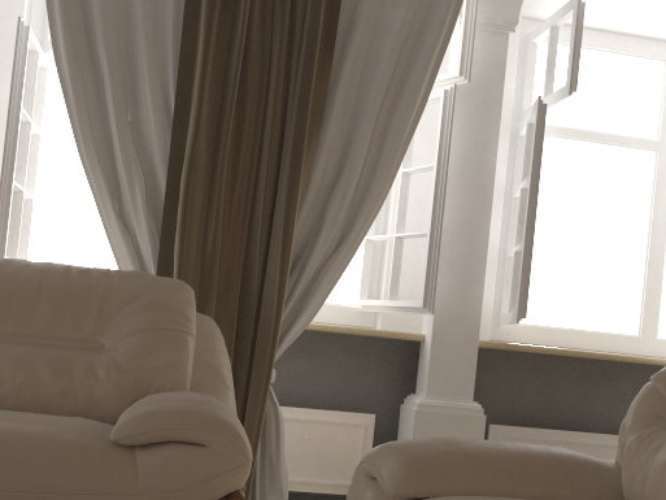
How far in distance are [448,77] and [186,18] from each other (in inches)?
42.9

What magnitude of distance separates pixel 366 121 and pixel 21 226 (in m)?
1.58

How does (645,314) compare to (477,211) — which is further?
(645,314)

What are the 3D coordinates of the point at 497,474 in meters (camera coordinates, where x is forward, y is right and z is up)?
(2.33, 0.34, -0.46)

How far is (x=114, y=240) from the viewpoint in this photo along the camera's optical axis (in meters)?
4.19

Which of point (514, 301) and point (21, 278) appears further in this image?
point (514, 301)

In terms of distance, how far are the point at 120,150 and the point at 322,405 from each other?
1.47 metres

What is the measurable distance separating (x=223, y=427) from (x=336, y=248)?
1588 millimetres

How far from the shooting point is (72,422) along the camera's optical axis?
294 centimetres

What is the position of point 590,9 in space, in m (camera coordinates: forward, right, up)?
(5.07, 1.13, 1.06)

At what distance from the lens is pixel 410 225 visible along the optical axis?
506 cm

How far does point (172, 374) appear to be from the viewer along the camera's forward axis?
3357mm

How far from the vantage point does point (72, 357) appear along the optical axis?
3.32 m

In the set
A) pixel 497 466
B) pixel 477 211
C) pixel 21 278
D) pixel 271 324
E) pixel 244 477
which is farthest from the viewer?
pixel 477 211

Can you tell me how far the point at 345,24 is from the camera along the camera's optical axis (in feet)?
14.2

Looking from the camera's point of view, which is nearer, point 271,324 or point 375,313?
point 271,324

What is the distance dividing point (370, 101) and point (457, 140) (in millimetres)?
576

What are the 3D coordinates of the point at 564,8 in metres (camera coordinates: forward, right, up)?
(4.79, 0.96, 1.00)

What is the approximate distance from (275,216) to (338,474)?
4.17ft

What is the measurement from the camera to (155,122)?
4.20 meters

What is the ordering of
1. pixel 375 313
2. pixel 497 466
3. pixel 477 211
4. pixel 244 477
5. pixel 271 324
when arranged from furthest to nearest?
pixel 375 313 > pixel 477 211 > pixel 271 324 > pixel 244 477 > pixel 497 466

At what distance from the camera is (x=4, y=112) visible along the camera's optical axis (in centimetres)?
487

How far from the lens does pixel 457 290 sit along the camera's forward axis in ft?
15.4
